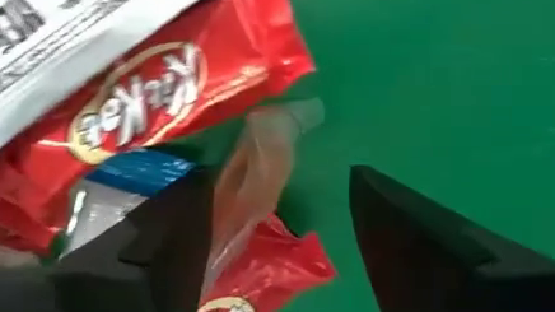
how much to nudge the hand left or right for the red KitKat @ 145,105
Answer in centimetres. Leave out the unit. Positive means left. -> 3.4
